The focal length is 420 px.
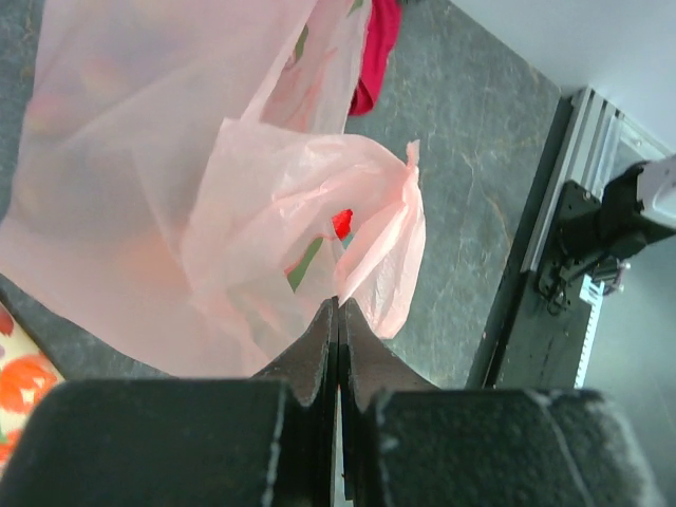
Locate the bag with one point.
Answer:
(264,211)

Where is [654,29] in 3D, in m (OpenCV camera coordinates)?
(0.452, -0.329, 0.598)

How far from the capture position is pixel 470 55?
62.6cm

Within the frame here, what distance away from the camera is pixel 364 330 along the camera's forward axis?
0.11 metres

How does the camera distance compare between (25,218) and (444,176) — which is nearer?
(25,218)

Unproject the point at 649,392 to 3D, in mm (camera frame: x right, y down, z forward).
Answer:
(434, 196, 582)

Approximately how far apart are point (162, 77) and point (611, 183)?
527 millimetres

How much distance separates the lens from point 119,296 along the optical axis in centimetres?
36.2

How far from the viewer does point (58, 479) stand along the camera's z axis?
0.096ft

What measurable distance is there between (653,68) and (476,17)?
286mm

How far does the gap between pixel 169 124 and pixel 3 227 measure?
0.561 feet

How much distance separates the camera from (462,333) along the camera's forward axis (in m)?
0.50

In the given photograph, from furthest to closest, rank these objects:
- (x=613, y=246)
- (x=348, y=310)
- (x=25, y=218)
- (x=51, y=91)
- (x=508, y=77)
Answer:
(x=508, y=77) > (x=613, y=246) > (x=51, y=91) > (x=25, y=218) > (x=348, y=310)

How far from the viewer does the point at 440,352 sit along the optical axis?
484 millimetres

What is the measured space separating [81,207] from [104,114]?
0.10m

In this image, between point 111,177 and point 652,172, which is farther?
point 652,172

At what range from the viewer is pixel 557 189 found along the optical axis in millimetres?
617

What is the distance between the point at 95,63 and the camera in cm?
40.9
